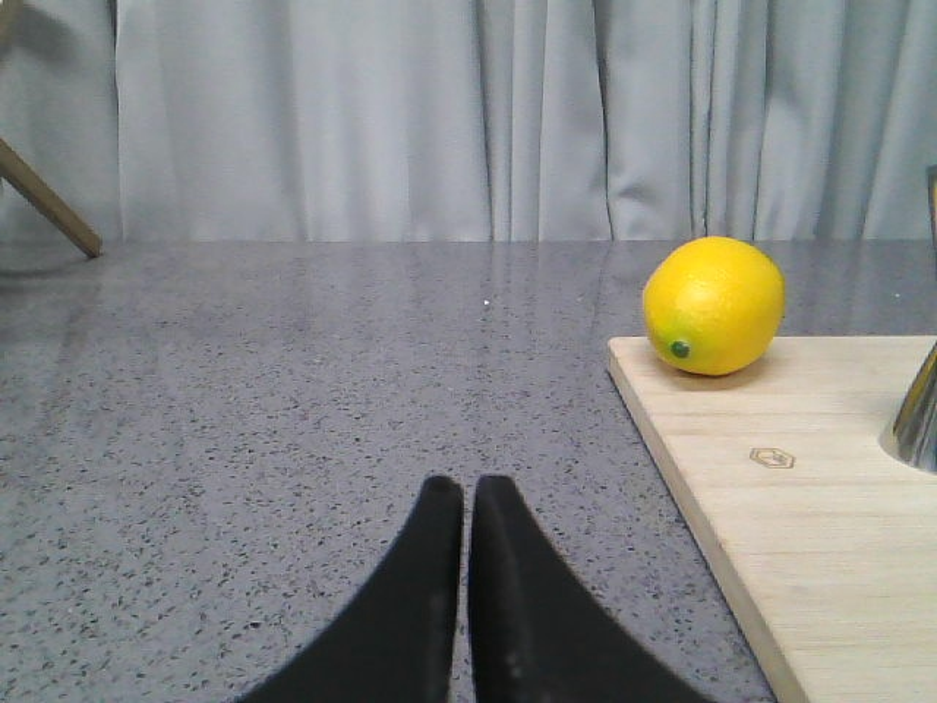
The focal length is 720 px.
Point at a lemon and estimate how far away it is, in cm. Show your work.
Position in the image: (713, 296)
Opposite edges: (643, 306), (784, 306)
Apparent size = 784 - 643 = 141 px
True size ≈ 6.7 cm
Distance from the camera = focal length · true size / apparent size = 720 · 6.7 / 141 = 34.2 cm
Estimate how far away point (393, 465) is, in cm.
32.4
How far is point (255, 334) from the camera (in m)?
0.48
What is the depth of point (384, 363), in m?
0.43
